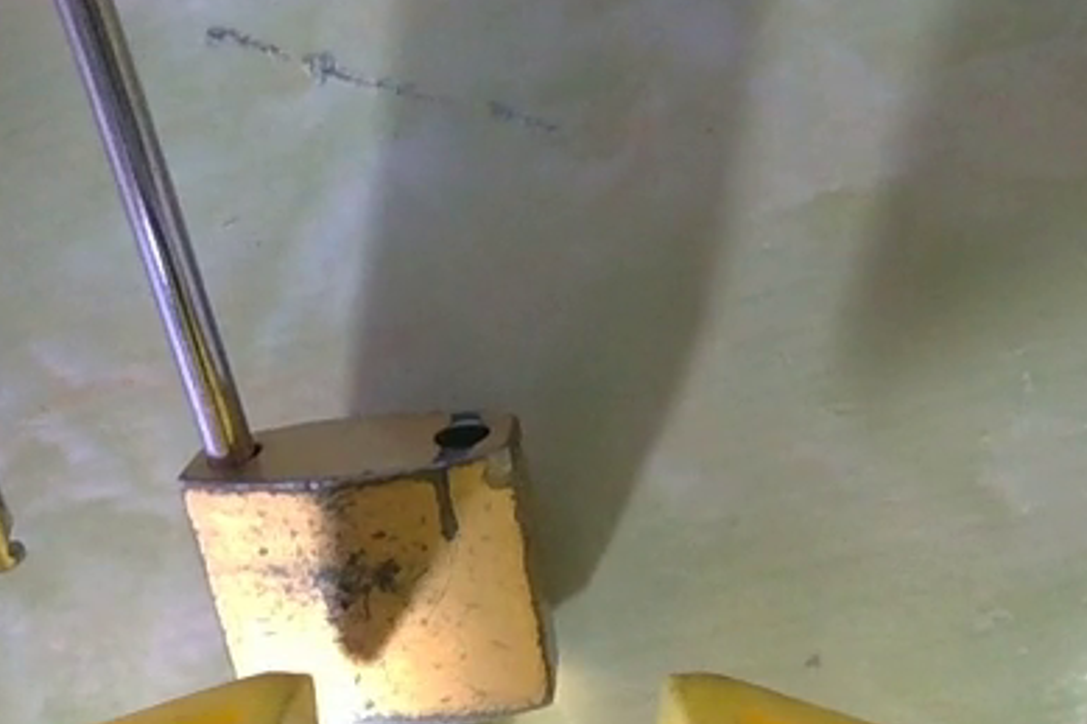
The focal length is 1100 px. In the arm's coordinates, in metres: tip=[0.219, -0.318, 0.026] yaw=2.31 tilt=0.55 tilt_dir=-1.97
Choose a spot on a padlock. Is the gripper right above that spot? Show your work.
Padlock: pixel (364, 543)
Spot straight below the gripper: (484, 661)
Error right in the picture: about -0.009 m
Error up in the picture: about 0.011 m
Picture right, in the arm's axes = (cos(yaw), sin(yaw)) = (cos(2.31), sin(2.31)) = (-0.674, 0.739)
Picture up, in the arm's axes = (-sin(yaw), cos(yaw)) = (-0.739, -0.674)
Move = error right * picture right + error up * picture up = -0.009 * (-0.674, 0.739) + 0.011 * (-0.739, -0.674) = (-0.002, -0.014) m
New position = tip + move = (0.219, -0.318) + (-0.002, -0.014) = (0.217, -0.332) m
Distance to move = sqrt((-0.002)^2 + (-0.014)^2) = 0.014 m
Lined up (within 0.02 m)? 0.014 < 0.02, so yes
